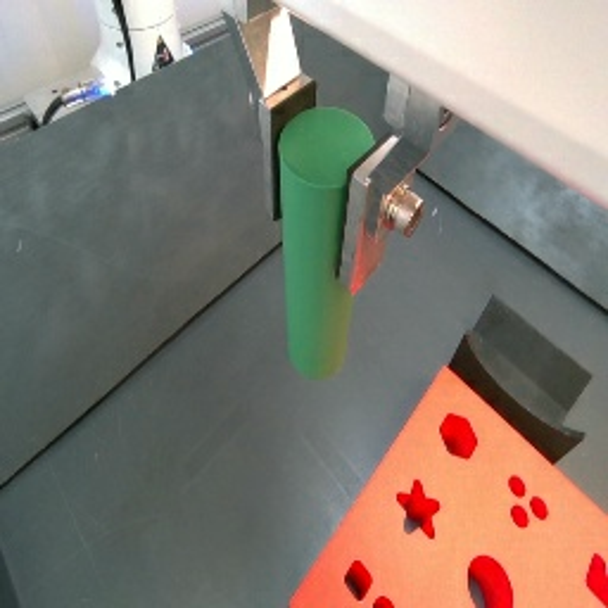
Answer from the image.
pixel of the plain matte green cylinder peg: (317,250)
